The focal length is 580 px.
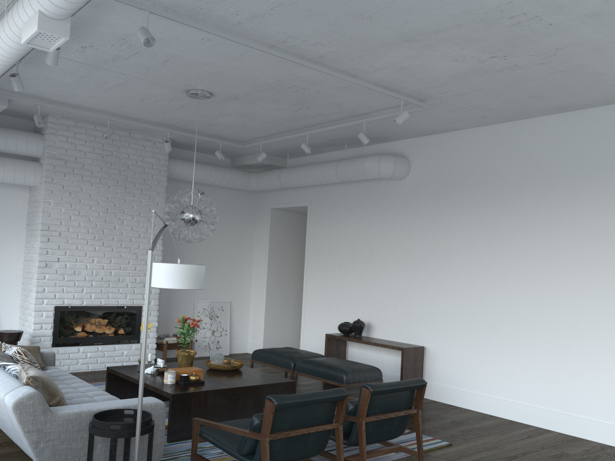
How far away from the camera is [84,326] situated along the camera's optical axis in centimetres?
751

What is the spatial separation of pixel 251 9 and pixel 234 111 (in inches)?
107

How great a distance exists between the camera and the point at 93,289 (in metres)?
7.59

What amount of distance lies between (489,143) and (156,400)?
4635mm

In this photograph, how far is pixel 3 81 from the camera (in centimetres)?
598

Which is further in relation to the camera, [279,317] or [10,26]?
[279,317]

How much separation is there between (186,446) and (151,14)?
3.30 meters

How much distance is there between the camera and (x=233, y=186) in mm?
9252

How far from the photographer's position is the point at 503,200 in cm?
646

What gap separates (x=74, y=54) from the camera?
5067 mm

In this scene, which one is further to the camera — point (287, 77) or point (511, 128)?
point (511, 128)

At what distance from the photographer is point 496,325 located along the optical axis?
21.0ft

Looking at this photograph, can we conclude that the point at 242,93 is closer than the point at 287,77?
No

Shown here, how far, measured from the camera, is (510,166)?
253 inches

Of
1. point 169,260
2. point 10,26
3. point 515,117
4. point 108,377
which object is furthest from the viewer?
point 169,260

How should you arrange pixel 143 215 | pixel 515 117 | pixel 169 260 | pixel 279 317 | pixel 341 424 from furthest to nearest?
pixel 279 317
pixel 169 260
pixel 143 215
pixel 515 117
pixel 341 424

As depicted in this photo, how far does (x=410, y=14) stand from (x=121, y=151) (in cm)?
508

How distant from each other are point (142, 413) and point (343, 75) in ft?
10.4

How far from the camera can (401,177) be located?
752cm

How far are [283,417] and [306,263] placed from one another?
530 cm

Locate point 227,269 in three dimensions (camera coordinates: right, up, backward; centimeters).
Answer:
(-131, -65, -962)

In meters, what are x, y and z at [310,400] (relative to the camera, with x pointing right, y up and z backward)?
(0.02, -1.07, -3.68)

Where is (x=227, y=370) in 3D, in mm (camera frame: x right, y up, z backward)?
(-802, -1408, -5858)
